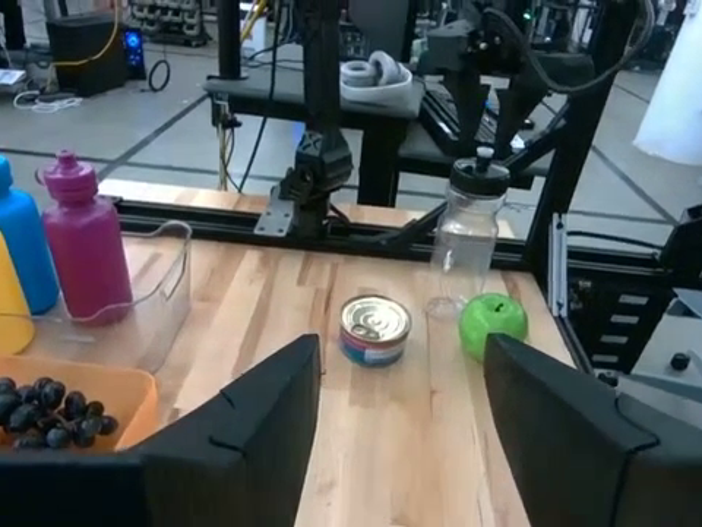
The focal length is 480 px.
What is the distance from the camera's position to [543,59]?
1.398ft

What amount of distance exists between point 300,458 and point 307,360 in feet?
0.057

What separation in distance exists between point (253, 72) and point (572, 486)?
3.837 feet

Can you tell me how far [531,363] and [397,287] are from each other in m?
0.600

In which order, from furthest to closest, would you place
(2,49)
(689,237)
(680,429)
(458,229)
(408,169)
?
(2,49) > (408,169) > (689,237) > (458,229) > (680,429)

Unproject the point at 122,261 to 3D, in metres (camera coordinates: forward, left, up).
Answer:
(0.561, 0.268, 0.002)

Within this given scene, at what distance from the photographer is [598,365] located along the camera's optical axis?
82.2 cm

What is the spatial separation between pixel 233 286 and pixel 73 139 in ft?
11.623

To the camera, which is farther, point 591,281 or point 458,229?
point 591,281

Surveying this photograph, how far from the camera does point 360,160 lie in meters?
1.051

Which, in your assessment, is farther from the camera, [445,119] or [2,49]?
[2,49]

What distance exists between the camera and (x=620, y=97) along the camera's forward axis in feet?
18.078

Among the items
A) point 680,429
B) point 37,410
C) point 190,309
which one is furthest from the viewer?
point 190,309

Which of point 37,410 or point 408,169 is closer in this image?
point 37,410

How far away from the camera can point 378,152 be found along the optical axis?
3.384ft

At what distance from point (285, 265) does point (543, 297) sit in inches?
15.19

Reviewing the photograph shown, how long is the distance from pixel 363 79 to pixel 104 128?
136.50 inches

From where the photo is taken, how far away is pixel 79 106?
4172 mm

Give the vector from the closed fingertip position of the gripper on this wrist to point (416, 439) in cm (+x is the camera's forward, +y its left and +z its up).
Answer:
(35.5, -5.1, -15.4)

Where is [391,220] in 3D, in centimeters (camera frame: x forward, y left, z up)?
(85.1, -7.3, 7.7)

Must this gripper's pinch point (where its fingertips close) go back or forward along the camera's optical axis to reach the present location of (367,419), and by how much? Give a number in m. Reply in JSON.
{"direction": "forward", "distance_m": 0.372}

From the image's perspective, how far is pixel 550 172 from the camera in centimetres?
66.8

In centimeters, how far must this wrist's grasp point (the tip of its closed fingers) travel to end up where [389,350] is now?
43.3

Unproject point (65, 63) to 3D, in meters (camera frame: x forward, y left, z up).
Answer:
(4.252, 2.536, 1.773)

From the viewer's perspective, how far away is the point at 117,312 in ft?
1.893

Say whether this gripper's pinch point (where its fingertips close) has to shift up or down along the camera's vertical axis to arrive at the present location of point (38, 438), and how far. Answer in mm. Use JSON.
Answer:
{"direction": "down", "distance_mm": 125}

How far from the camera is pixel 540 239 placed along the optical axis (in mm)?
716
